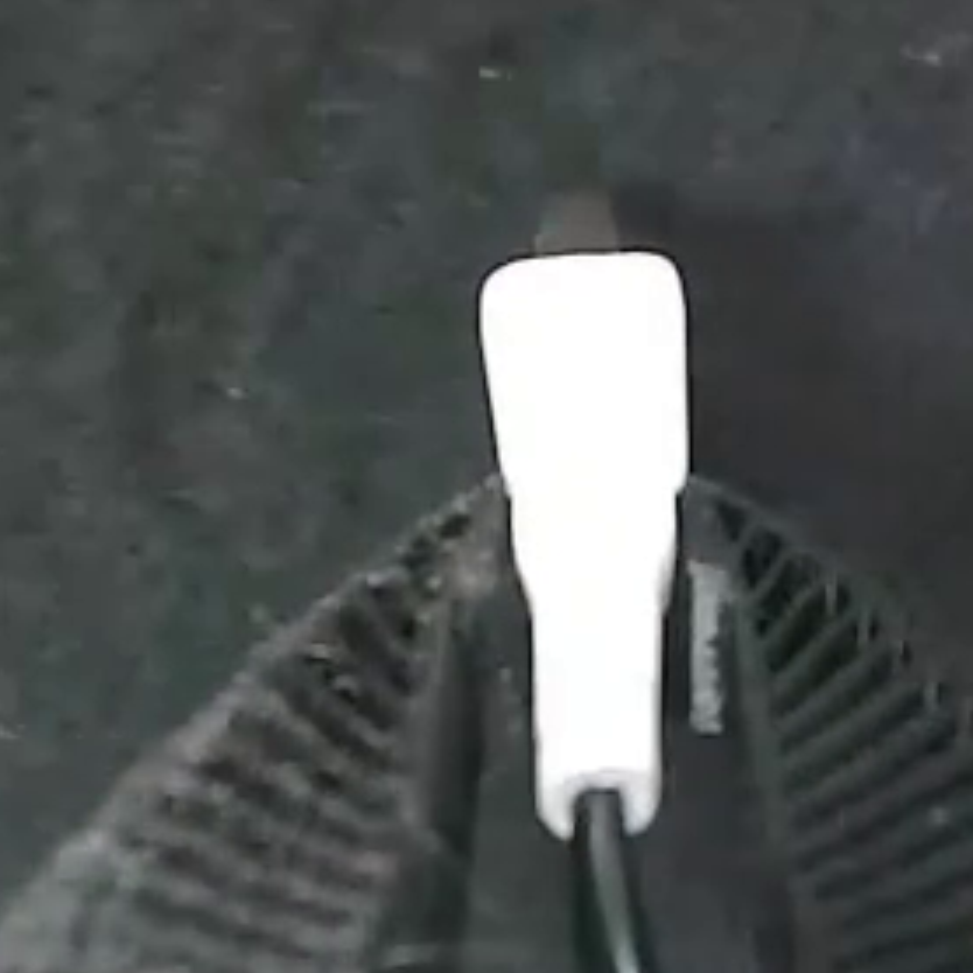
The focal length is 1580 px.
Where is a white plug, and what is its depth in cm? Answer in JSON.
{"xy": [579, 327], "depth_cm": 12.1}
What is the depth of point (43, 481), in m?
0.132
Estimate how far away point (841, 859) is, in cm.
9.1
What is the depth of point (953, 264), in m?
0.139
